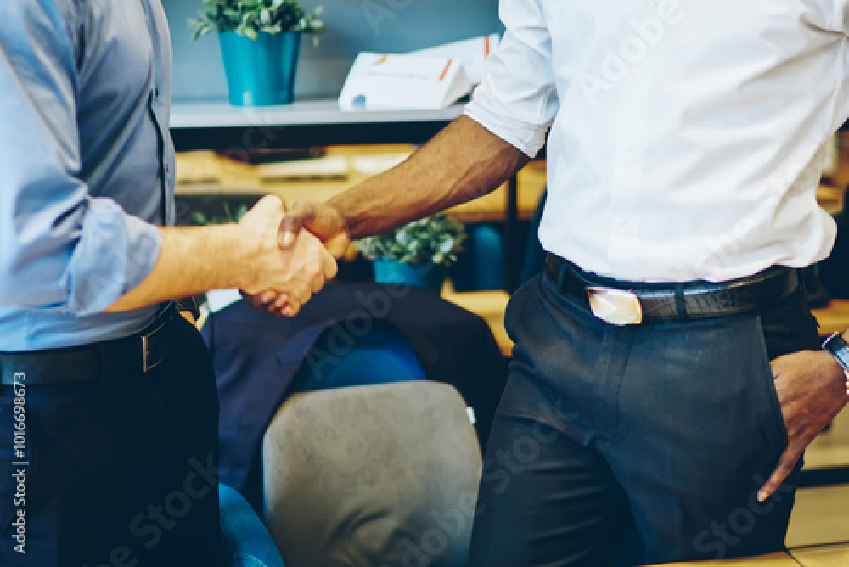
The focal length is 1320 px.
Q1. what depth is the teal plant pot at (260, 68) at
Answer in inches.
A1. Approx. 103.0 in.

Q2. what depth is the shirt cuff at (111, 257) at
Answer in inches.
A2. Approx. 65.0 in.

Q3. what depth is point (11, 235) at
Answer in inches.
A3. Approx. 62.7 in.

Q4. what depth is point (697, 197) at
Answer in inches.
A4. Approx. 72.0 in.

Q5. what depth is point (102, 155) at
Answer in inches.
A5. Approx. 68.8 in.

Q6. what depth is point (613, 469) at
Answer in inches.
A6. Approx. 74.8 in.

